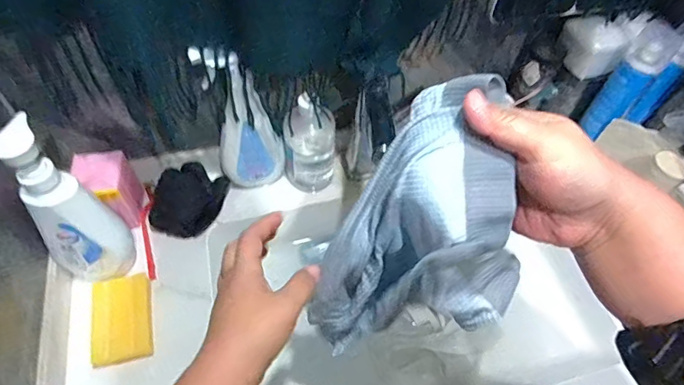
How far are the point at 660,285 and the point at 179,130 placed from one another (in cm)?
60.5

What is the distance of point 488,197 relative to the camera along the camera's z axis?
0.289 meters

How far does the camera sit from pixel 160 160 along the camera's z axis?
70.2cm

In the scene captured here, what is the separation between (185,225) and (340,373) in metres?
0.316

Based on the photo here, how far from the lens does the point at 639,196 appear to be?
268 millimetres

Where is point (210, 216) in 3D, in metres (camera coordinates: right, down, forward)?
(-0.199, 0.037, 0.698)

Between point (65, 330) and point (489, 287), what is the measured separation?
53.3 cm

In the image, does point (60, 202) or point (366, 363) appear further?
point (366, 363)

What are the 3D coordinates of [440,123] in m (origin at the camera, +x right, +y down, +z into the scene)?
(0.065, -0.046, 0.303)

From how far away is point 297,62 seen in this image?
0.568 meters

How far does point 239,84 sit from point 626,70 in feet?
1.697

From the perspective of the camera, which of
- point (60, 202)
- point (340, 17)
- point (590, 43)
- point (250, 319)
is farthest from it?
point (590, 43)

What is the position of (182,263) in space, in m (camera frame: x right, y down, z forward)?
(-0.227, 0.101, 0.655)

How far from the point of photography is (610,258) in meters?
0.282

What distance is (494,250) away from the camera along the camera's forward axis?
293mm

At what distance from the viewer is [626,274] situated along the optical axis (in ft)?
0.915

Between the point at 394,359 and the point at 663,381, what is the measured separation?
18.61 inches

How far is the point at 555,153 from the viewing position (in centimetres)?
26.3

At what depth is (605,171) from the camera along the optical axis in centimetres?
26.9

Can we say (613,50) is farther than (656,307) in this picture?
Yes

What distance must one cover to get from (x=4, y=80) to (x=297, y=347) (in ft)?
1.662

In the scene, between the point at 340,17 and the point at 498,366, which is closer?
the point at 340,17

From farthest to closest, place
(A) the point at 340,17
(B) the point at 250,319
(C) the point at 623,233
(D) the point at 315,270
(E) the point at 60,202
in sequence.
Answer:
(A) the point at 340,17 > (E) the point at 60,202 > (D) the point at 315,270 > (B) the point at 250,319 > (C) the point at 623,233
